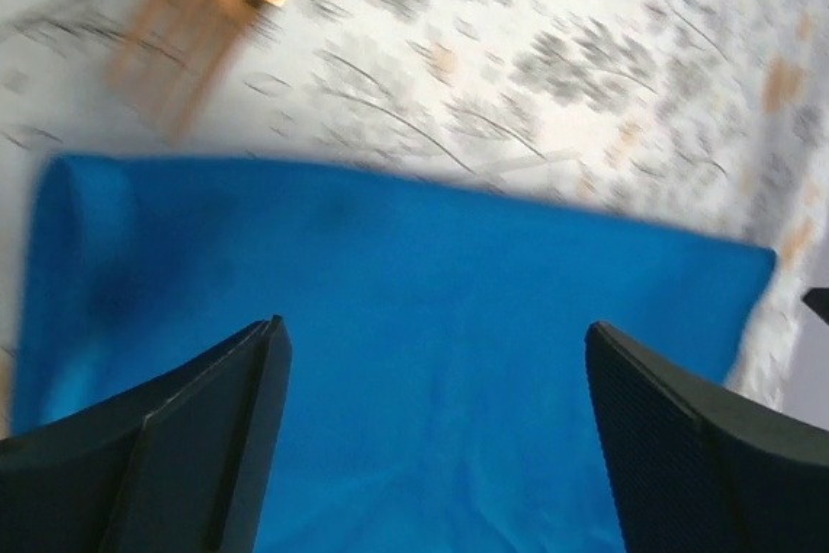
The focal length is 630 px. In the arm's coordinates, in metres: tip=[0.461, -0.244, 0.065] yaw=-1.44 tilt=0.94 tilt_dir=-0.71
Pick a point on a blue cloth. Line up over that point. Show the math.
Blue cloth: at (440, 286)
Going straight down, the gripper lands at: (309, 275)
Offset right in the picture ≈ 0.053 m
Offset up in the picture ≈ -0.018 m
Picture right, in the arm's axes = (cos(yaw), sin(yaw)) = (cos(-1.44), sin(-1.44)) = (0.130, -0.991)
Picture up, in the arm's axes = (-sin(yaw), cos(yaw)) = (0.991, 0.130)
Move = offset right × picture right + offset up × picture up = 0.053 × (0.130, -0.991) + (-0.018) × (0.991, 0.130) = (-0.011, -0.055) m
Target = tip + move = (0.461, -0.244) + (-0.011, -0.055) = (0.450, -0.299) m
Distance to move = √((-0.011)² + (-0.055)²) = 0.056 m
Lined up already (within 0.02 m)? 0.056 ≥ 0.02, so no
